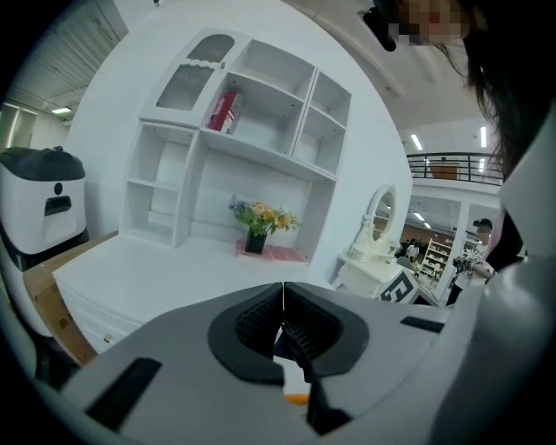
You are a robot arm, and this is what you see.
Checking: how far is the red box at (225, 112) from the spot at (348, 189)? 102.5 cm.
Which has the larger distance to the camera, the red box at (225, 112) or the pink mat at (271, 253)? The pink mat.
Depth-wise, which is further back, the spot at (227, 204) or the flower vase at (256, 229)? The spot at (227, 204).
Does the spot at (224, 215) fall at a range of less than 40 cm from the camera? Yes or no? No.
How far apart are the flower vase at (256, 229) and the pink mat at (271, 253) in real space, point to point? 21.9 cm.
